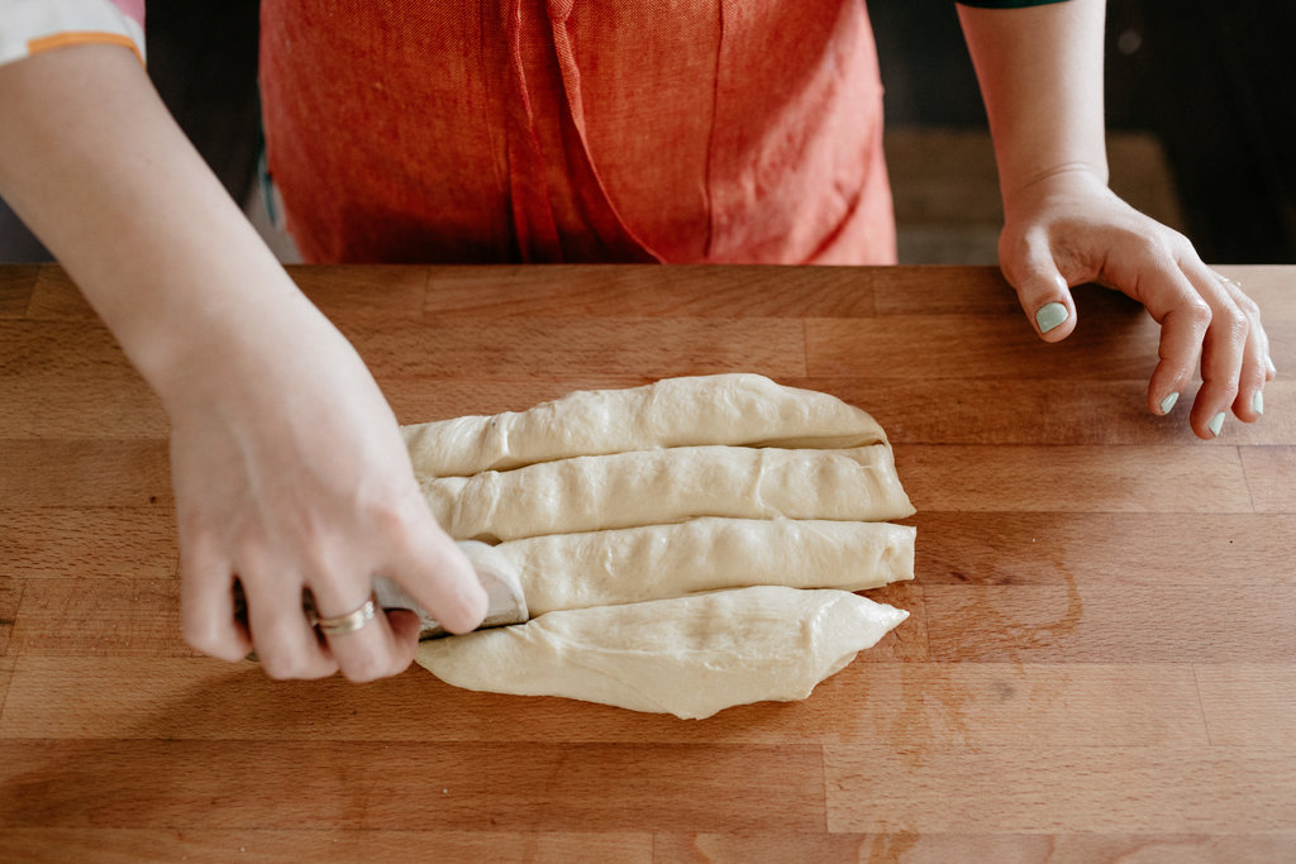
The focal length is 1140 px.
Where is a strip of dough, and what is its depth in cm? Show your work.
Pixel: (643, 424)
Endpoints: (406, 443), (865, 413)
Apparent size = √((865 − 406)² + (443 − 413)²) = 460 px
Actual size ≈ 25.9 cm
Depth = focal length × actual size / apparent size = 1140 × 25.9 / 460 = 64.2 cm
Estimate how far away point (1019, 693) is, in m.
0.58
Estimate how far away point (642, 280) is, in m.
0.70
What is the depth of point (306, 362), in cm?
45.8
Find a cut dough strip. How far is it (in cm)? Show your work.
Pixel: (672, 652)
Endpoints: (424, 667), (906, 612)
Apparent size = √((906 − 424)² + (667 − 612)²) = 485 px
Actual size ≈ 24.6 cm
Depth = focal length × actual size / apparent size = 1140 × 24.6 / 485 = 57.8 cm
